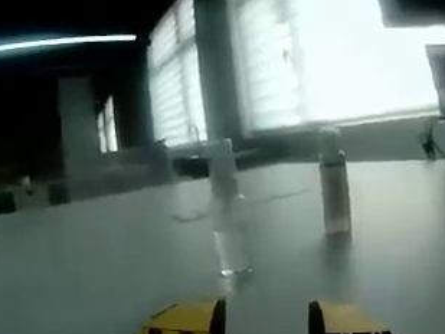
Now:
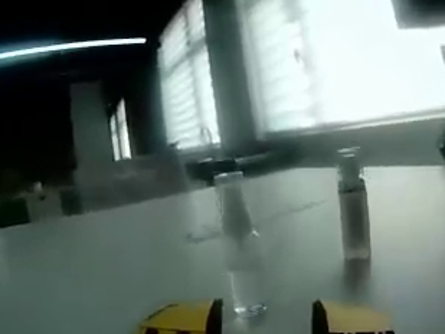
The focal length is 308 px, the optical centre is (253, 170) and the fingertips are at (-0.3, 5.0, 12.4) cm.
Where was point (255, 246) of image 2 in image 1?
[241, 210]
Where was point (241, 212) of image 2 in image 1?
[228, 178]
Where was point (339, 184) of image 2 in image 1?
[320, 165]
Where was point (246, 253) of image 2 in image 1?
[233, 214]
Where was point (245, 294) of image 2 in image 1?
[232, 255]
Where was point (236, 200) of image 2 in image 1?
[225, 168]
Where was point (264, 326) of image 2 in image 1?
[250, 285]
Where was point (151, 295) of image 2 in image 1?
[142, 281]
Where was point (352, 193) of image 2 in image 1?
[332, 168]
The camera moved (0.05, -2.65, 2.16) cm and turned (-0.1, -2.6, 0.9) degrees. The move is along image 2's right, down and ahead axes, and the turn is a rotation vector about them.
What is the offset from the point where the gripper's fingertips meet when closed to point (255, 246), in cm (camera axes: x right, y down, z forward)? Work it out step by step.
In image 1: (241, 210)
Lens distortion: small
Without the rotation = (241, 210) rotated by (0.1, 2.6, -0.9) degrees = (256, 209)
Parallax in y = 209 - 246 = -37 px
Pixels from centre = 209 - 170 = 39 px
Depth = (focal length * move down - pixels from centre * move ahead) / parallax = (308 * (-2.65) - 39 * 2.16) / (-37) = (-816.2 - 84.24) / (-37) = -900.44 / (-37) = 24.3 cm
Right of the camera ≈ 0.1 cm
Down from the camera ≈ 6.2 cm
Offset = (right, down, depth) - fingertips = (0.1, 6.2, 24.3) - (-0.3, 5.0, 12.4) = (0.4, 1.2, 11.9) cm
Between the fingers? no
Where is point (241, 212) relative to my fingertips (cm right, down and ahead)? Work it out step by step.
In image 1: (228, 178)
Lens distortion: small
Without the rotation = (228, 178) rotated by (0.1, 2.6, -0.9) degrees = (242, 178)
Parallax in y = 178 - 212 = -34 px
Pixels from centre = 178 - 170 = 8 px
Depth = (focal length * move down - pixels from centre * move ahead) / parallax = (308 * (-2.65) - 8 * 2.16) / (-34) = (-816.2 - 17.28) / (-34) = -833.48 / (-34) = 24.5 cm
Right of the camera = (x - centre x) * depth / focal length = (241 - 253) * 24.5 / 308 = -1.0 cm
Down from the camera = (y - centre y) * depth / focal length = (212 - 170) * 24.5 / 308 = 3.3 cm
Offset = (right, down, depth) - fingertips = (-1.0, 3.3, 24.5) - (-0.3, 5.0, 12.4) = (-0.7, -1.7, 12.1) cm
Between the fingers? no
